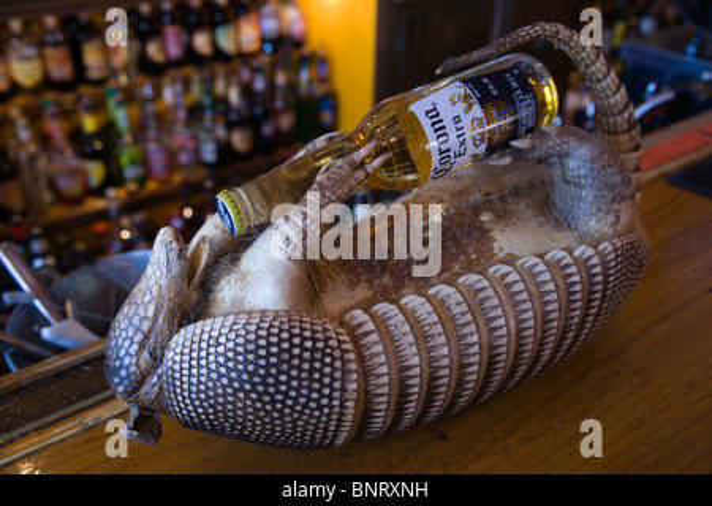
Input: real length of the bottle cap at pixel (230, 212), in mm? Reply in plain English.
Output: Approximately 30 mm.
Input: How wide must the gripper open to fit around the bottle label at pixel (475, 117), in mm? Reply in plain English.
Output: About 51 mm.
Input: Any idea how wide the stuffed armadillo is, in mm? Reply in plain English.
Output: My estimate is 179 mm.
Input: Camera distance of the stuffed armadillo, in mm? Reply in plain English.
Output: It's roughly 642 mm from the lens.
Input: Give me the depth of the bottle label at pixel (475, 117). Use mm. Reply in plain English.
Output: It's roughly 642 mm from the lens.
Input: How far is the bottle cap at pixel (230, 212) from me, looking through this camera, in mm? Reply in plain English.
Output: The depth is 617 mm.
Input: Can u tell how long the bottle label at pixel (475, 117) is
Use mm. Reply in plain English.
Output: About 77 mm.
